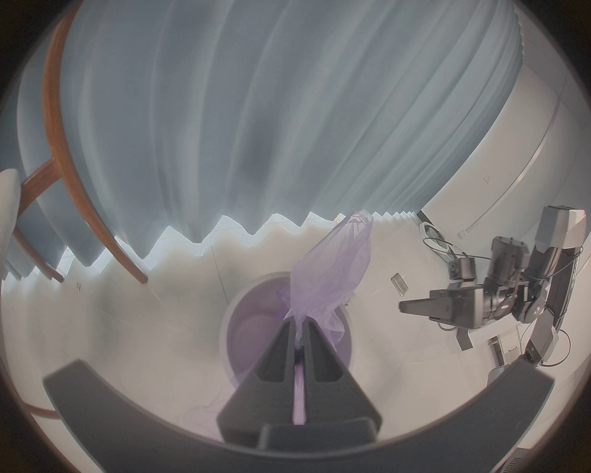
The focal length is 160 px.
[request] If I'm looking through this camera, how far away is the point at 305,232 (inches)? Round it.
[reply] approximately 29 inches
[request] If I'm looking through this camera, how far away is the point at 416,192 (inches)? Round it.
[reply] approximately 42 inches
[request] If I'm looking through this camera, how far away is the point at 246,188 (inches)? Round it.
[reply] approximately 18 inches
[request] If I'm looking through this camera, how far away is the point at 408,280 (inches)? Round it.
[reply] approximately 32 inches
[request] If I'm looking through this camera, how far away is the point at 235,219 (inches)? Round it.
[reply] approximately 22 inches
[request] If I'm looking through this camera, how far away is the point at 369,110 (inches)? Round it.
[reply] approximately 14 inches
